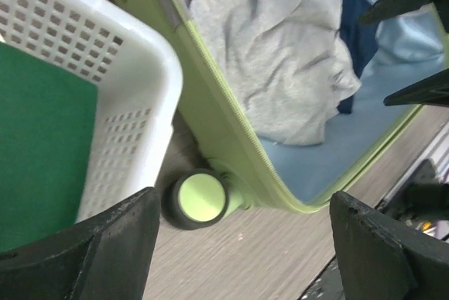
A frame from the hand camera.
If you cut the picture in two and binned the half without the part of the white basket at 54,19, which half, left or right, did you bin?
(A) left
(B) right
B

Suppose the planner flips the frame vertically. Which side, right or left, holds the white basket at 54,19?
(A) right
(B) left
B

